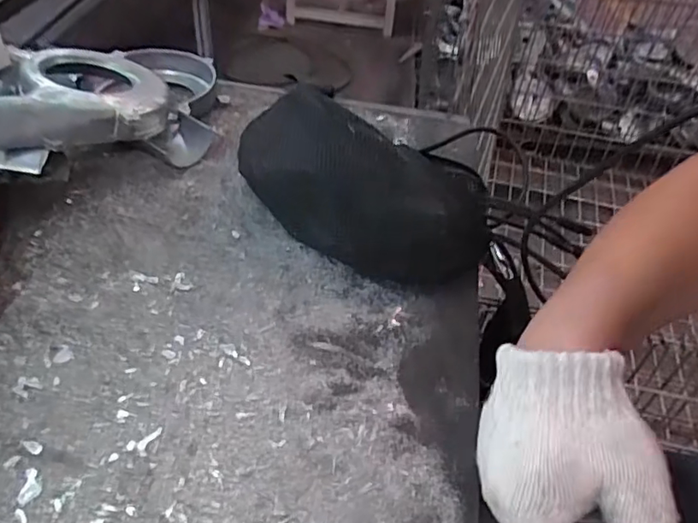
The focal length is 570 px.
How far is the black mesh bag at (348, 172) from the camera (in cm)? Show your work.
Opposite edges: (245, 127), (475, 265)
Real span ~ 25.1 cm
Span in pixels = sqrt((475 - 245)**2 + (265 - 127)**2) = 268 px
Depth = focal length * real span / span in pixels = 570 * 25.1 / 268 = 53.4 cm
